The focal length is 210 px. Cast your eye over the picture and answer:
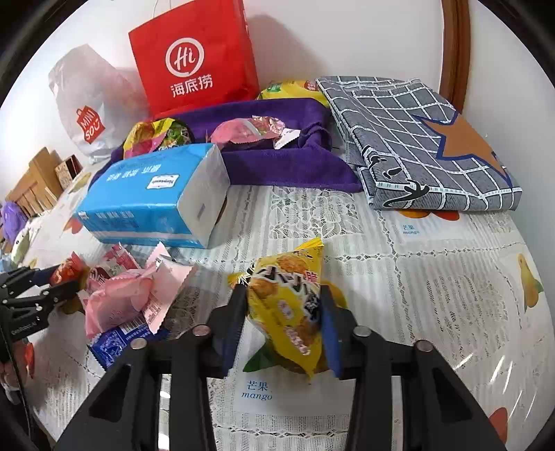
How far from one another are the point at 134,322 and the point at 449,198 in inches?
10.84

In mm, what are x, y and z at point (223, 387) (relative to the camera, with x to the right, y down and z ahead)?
(-34, 88, 99)

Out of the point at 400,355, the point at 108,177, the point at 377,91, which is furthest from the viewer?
the point at 377,91

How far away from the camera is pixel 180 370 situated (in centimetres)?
5.4

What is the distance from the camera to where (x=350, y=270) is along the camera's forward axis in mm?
146

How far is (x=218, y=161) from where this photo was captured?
18.3cm

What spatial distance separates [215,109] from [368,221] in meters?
0.340

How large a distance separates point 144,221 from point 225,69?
313 millimetres

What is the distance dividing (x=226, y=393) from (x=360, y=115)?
0.290m

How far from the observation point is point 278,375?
0.337 feet

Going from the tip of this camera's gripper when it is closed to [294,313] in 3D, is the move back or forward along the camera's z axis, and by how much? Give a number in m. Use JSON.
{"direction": "back", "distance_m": 0.035}

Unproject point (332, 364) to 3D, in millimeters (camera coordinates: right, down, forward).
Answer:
(20, 49, 70)

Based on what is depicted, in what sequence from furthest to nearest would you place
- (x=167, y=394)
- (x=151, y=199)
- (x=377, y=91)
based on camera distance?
(x=377, y=91), (x=151, y=199), (x=167, y=394)

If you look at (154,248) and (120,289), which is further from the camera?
(154,248)

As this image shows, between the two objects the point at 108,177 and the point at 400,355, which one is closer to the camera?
the point at 400,355

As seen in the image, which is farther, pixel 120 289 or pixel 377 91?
pixel 377 91

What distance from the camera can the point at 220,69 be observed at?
0.926 ft

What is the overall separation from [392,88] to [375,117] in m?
0.142

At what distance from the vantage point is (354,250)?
0.509 feet

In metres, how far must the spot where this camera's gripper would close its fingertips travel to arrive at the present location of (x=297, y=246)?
0.046

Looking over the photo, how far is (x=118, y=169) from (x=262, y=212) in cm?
16.2

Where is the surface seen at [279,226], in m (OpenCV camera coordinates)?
(-0.001, -0.008, 0.179)

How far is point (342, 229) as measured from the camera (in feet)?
0.556

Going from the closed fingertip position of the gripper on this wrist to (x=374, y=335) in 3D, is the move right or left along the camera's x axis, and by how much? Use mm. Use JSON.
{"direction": "right", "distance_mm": 36}

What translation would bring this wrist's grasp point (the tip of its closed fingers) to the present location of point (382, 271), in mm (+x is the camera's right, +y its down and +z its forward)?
(72, -11, 12)

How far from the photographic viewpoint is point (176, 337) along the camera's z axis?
0.396 feet

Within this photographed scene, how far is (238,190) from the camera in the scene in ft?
0.700
